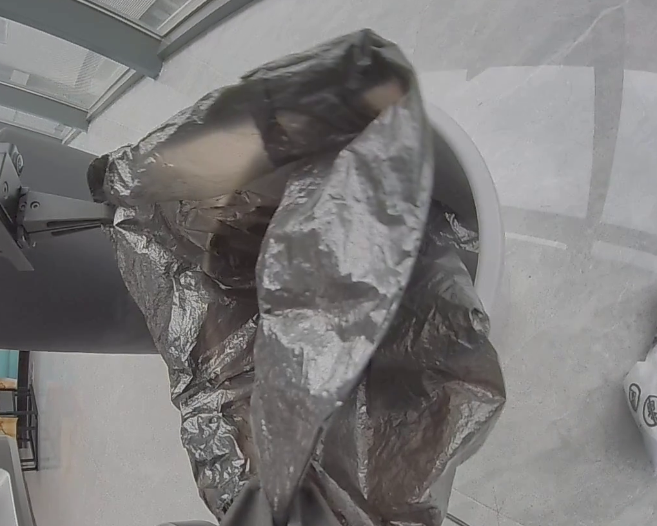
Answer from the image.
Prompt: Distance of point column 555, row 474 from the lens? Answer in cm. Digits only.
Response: 27.3

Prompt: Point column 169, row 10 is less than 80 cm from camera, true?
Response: Nope.

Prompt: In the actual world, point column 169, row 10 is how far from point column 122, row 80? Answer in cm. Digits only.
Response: 69.0

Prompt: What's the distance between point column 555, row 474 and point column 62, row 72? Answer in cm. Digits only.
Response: 264.0

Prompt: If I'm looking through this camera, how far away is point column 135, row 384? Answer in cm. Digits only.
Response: 89.5

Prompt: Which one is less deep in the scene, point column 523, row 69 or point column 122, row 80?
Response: point column 523, row 69

